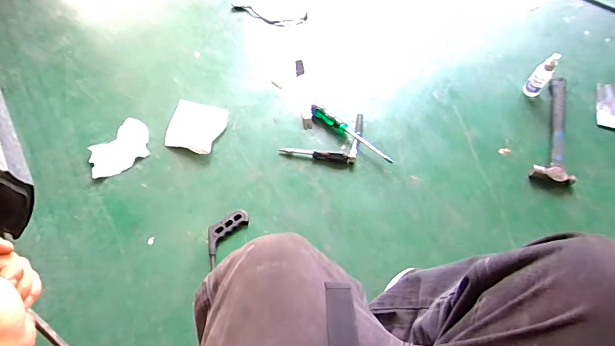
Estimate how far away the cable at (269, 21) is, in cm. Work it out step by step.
Edge pixels: (231, 12), (307, 19)
Actual size parallel to the image plane ≈ 23.6 cm
Size in the image = sqrt((307 - 231)^2 + (19 - 12)^2) = 76 px
Focal length ≈ 390 px
Distance = focal length * actual size / size in the image = 390 * 23.6 / 76 = 121.1 cm
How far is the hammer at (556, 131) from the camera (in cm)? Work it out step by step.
Edge pixels: (565, 78), (545, 181)
Actual size parallel to the image plane ≈ 27.1 cm
Size in the image = sqrt((565 - 545)^2 + (181 - 78)^2) = 105 px
Distance = focal length * actual size / size in the image = 390 * 27.1 / 105 = 100.7 cm
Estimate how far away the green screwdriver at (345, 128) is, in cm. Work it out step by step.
Edge pixels: (310, 111), (392, 160)
Actual size parallel to the image plane ≈ 25.0 cm
Size in the image = sqrt((392 - 310)^2 + (160 - 111)^2) = 96 px
Distance = focal length * actual size / size in the image = 390 * 25.0 / 96 = 101.6 cm
